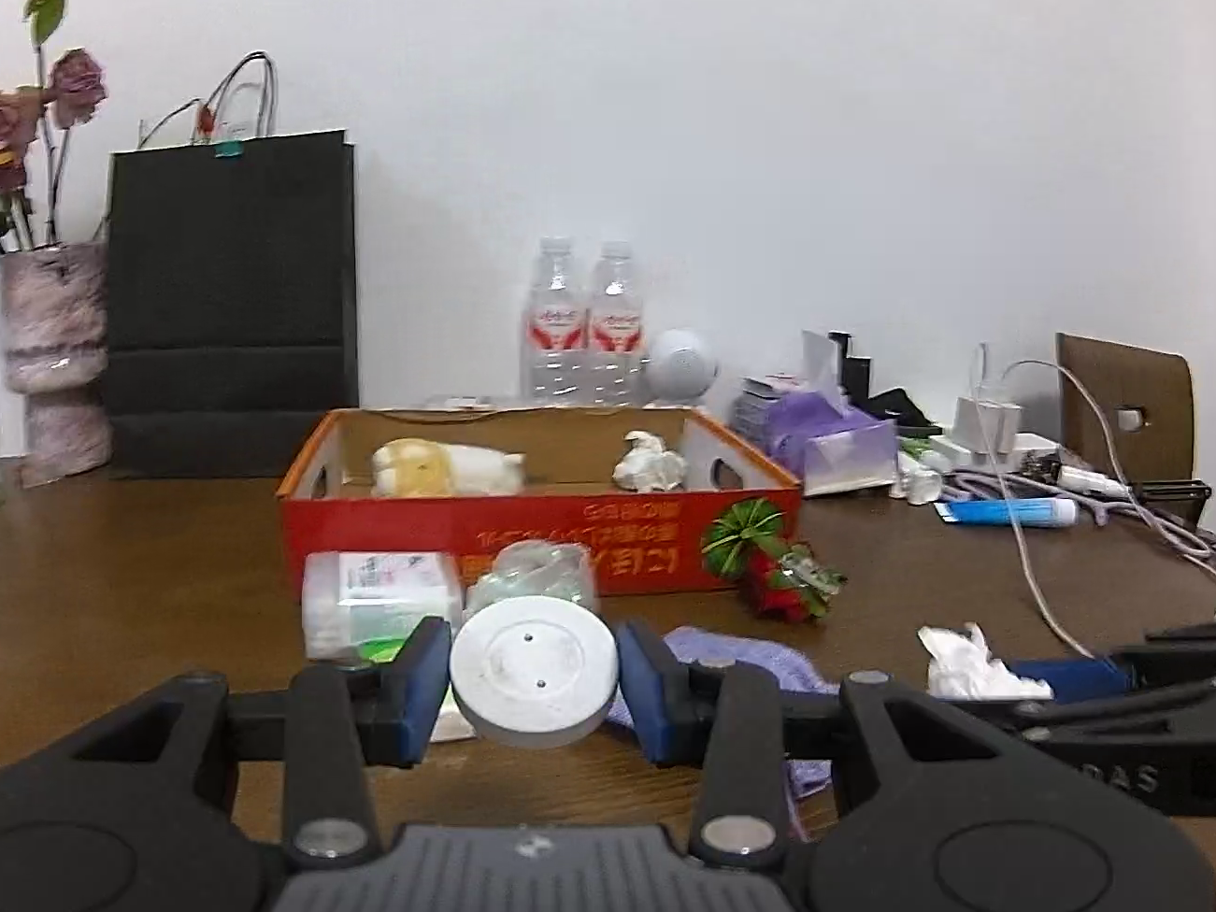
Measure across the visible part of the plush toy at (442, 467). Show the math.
Actual size ≈ 12.1 cm
Edge pixels: (373, 467), (523, 467)
Size in the image = 523 - 373 = 150 px
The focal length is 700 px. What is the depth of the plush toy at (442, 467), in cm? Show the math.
Depth = focal length · actual size / size in the image = 700 · 12.1 / 150 = 56.5 cm
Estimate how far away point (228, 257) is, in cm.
59.2
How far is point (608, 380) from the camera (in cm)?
75.1
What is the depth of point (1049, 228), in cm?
83.9
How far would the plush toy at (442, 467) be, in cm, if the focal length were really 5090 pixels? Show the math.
Depth = focal length · actual size / size in the image = 5090 · 12.1 / 150 = 410.6 cm
